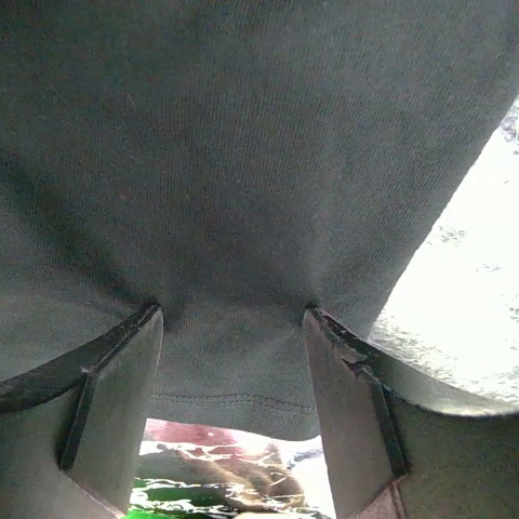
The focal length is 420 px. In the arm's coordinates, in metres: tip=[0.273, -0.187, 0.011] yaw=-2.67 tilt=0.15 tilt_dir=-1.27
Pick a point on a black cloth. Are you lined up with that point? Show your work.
Black cloth: at (239, 162)
Going straight down, the gripper lands at: (229, 317)
Gap right in the image ≈ 0.003 m
Gap up in the image ≈ 0.061 m
Image right, in the arm's axes = (cos(yaw), sin(yaw)) = (cos(-2.67), sin(-2.67)) = (-0.891, -0.454)
Image up, in the arm's axes = (-sin(yaw), cos(yaw)) = (0.454, -0.891)
Move = gap right × image right + gap up × image up = 0.003 × (-0.891, -0.454) + 0.061 × (0.454, -0.891) = (0.025, -0.056) m
New position = tip + move = (0.273, -0.187) + (0.025, -0.056) = (0.298, -0.243) m
Length of the move = √(0.025² + (-0.056)²) = 0.061 m
Lined up (within 0.02 m)? 0.061 ≥ 0.02, so no
